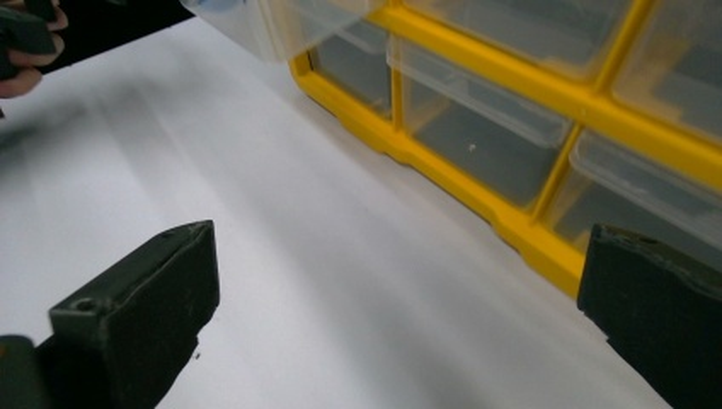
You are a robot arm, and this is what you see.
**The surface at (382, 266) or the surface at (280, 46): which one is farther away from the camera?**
Looks like the surface at (382, 266).

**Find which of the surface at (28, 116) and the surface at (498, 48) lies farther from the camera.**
The surface at (28, 116) is deeper.

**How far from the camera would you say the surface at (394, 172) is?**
It's about 299 millimeters away.

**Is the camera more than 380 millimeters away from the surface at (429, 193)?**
no

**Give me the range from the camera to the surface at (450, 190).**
Roughly 268 millimeters.

